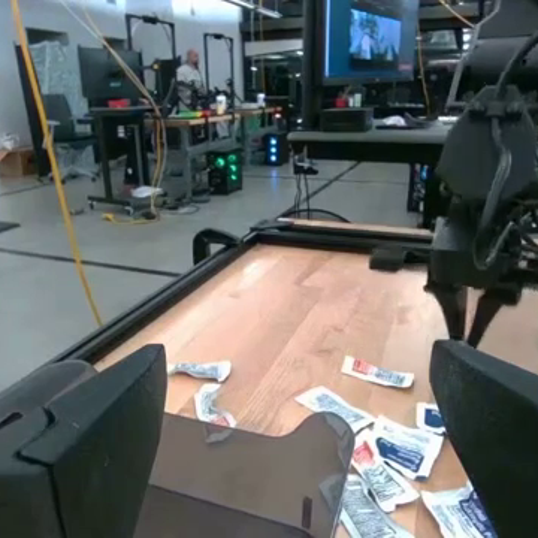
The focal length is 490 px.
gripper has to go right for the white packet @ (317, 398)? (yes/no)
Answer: Yes.
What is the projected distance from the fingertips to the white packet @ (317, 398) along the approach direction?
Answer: About 24.6 centimeters.
